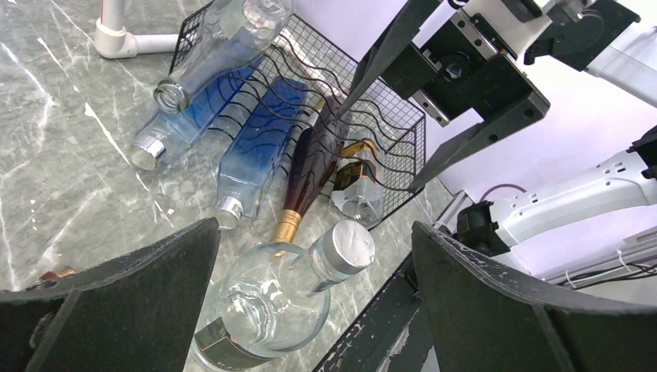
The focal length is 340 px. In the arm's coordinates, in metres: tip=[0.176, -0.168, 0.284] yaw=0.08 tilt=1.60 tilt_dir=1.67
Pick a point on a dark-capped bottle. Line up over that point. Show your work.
Dark-capped bottle: at (320, 142)
Going straight down, the gripper lands at: (170, 359)
Offset right in the picture ≈ 0.113 m
Offset up in the picture ≈ 0.313 m
Picture right, in the arm's axes = (cos(yaw), sin(yaw)) = (cos(0.08), sin(0.08)) = (0.997, 0.080)
Picture up, in the arm's axes = (-sin(yaw), cos(yaw)) = (-0.080, 0.997)
Move = offset right × picture right + offset up × picture up = 0.113 × (0.997, 0.080) + 0.313 × (-0.080, 0.997) = (0.088, 0.321) m
Target = tip + move = (0.176, -0.168) + (0.088, 0.321) = (0.264, 0.153) m
Length of the move = √(0.088² + 0.321²) = 0.333 m
Lined up already (within 0.02 m)? 0.333 ≥ 0.02, so no
